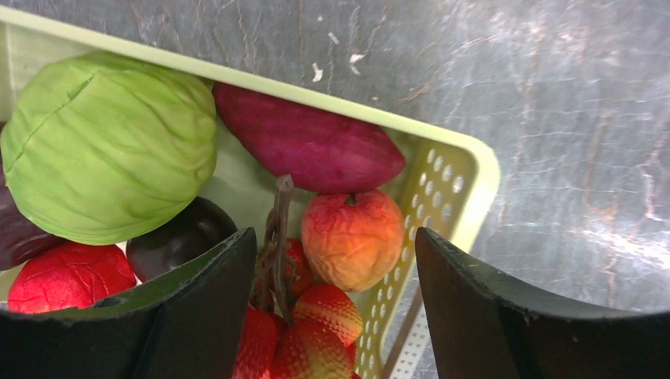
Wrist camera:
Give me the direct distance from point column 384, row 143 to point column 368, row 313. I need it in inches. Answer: 5.3 in
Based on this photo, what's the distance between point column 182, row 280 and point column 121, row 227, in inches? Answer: 3.5 in
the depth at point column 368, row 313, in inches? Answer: 9.9 in
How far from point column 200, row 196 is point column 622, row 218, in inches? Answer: 11.5 in
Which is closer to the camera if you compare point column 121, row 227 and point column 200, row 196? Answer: point column 121, row 227
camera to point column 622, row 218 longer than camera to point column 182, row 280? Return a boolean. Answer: true
